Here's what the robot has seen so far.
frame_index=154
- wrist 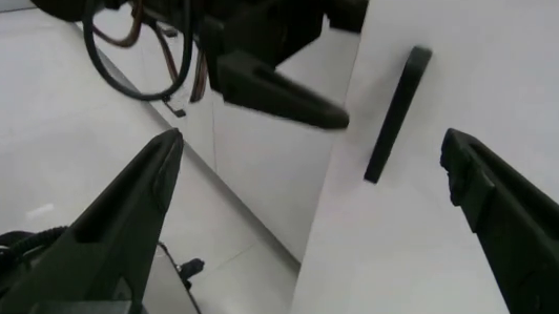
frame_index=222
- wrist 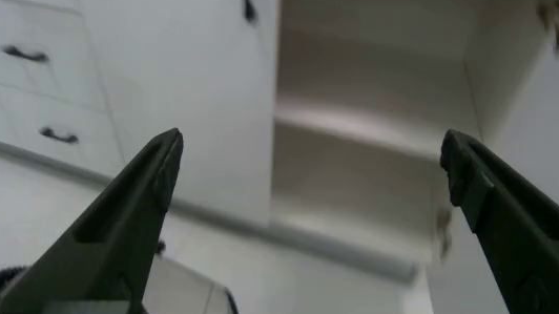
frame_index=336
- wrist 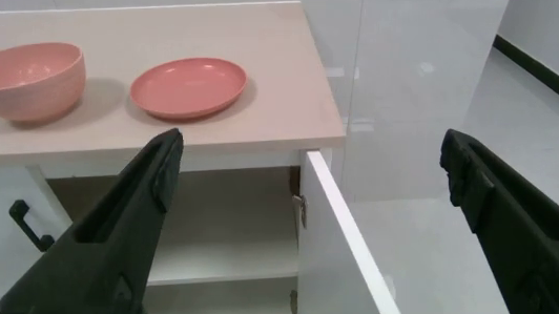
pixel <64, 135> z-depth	453 mm
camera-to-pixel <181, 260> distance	715 mm
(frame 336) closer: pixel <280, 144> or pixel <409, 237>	pixel <280, 144>
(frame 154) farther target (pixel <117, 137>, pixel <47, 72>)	pixel <47, 72>
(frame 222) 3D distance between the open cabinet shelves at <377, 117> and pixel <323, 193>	283 mm
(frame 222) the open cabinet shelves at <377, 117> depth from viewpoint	624 mm
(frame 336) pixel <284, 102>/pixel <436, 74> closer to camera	pixel <284, 102>
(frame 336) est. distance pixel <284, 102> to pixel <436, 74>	763 mm
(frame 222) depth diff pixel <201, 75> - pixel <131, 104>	-112 mm
